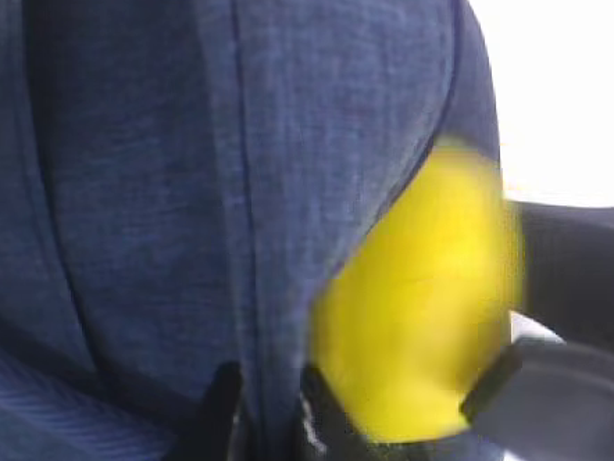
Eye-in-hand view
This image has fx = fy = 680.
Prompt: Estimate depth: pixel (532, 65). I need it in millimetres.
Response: 460mm

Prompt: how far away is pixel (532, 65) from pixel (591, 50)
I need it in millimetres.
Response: 67mm

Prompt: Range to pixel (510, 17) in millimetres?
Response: 445mm

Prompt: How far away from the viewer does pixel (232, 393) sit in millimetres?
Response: 102mm

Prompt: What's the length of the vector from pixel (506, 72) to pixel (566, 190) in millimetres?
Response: 98mm

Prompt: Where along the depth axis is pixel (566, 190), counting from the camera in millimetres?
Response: 487mm

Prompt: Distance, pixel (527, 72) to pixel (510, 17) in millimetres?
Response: 38mm

